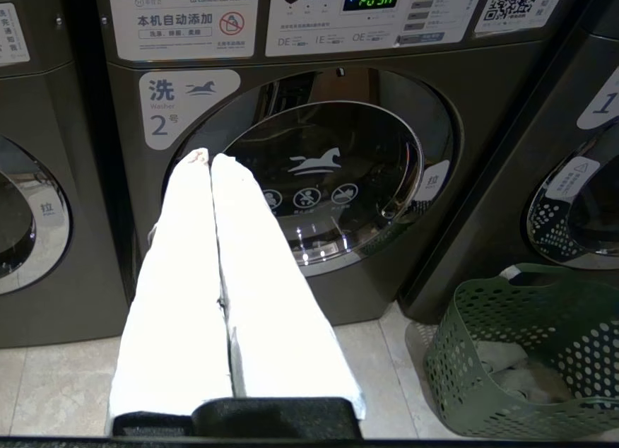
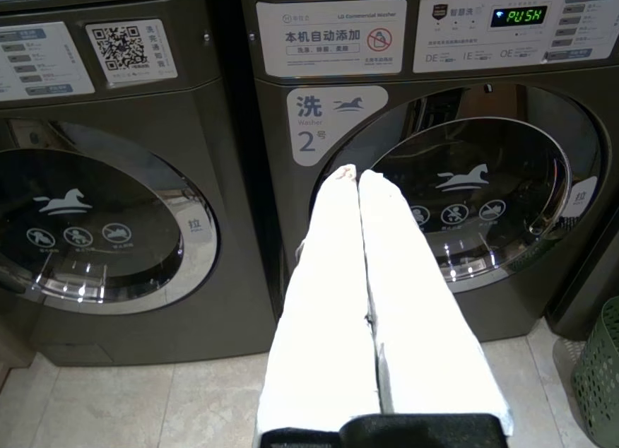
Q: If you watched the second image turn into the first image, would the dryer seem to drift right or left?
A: left
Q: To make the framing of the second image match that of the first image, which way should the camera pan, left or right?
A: right
